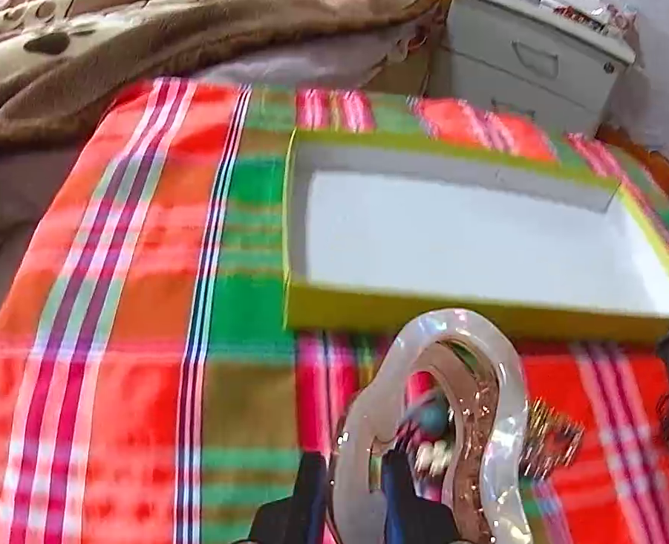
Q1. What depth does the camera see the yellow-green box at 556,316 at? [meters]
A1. The camera is 0.224 meters from the yellow-green box at 556,316.

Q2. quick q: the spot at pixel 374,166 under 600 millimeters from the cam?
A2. Yes

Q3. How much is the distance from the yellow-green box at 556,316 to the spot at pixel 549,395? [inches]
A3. Approximately 1.7 inches.

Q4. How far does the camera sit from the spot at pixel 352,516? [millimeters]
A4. 91 millimeters from the camera.

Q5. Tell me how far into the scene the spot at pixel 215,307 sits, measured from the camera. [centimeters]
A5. About 22.9 centimeters.

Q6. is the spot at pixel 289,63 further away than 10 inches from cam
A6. Yes

